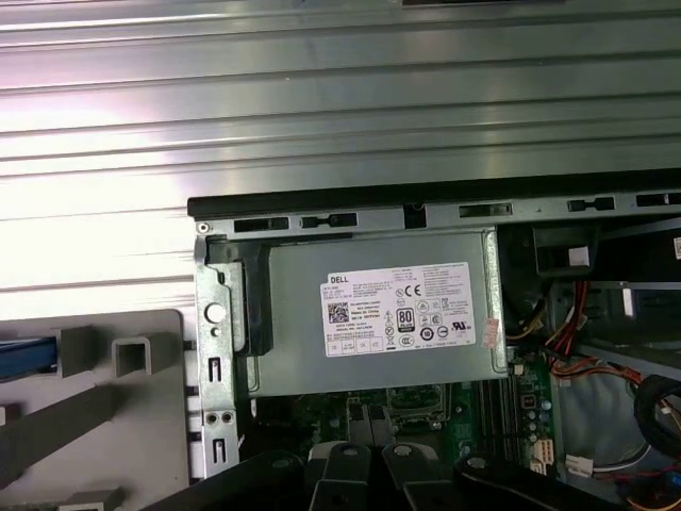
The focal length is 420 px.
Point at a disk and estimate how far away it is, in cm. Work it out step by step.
Location: (21, 357)
Edges: (26, 339), (30, 374)
Span in the image = sqrt((30 - 26)^2 + (374 - 339)^2) = 35 px
Physical span: about 2.6 cm
Depth = focal length * physical span / span in the image = 420 * 2.6 / 35 = 31.2 cm
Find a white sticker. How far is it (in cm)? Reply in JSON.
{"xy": [400, 310], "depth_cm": 21.7}
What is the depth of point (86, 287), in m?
0.370
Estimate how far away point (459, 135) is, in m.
0.383
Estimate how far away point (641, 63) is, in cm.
39.0
